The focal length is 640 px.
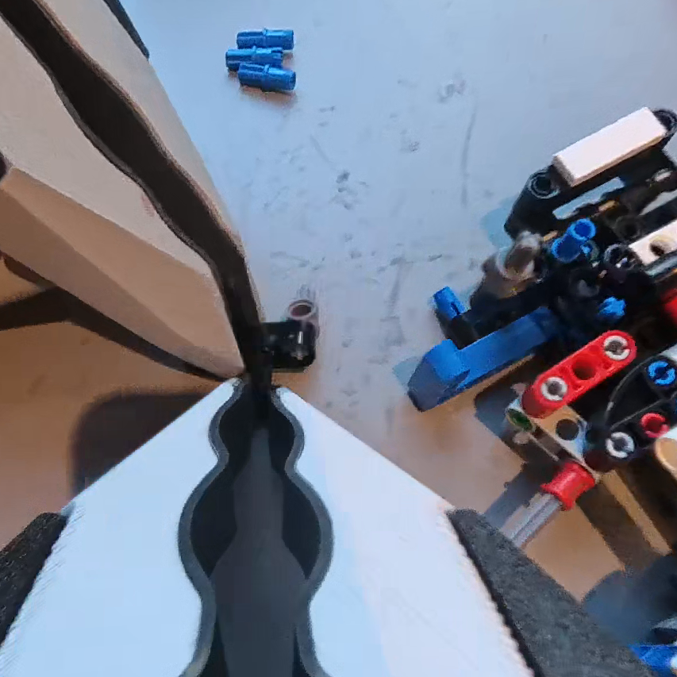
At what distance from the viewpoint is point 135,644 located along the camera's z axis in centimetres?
6.7

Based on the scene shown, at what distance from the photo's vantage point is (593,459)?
13.2cm

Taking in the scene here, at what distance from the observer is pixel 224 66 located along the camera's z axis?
19.5 cm

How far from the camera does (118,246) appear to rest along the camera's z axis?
0.381 ft

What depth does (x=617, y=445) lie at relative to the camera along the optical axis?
131 millimetres

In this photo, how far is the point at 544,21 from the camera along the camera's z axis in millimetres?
209

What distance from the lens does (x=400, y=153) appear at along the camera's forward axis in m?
0.187

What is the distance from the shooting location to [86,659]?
0.064 metres
